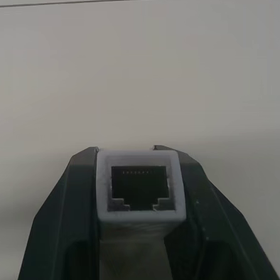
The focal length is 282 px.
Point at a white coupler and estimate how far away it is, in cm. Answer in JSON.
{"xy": [141, 192], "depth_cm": 6.8}
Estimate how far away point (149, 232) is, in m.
0.075
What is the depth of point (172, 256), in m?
0.072
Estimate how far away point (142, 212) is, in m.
0.066
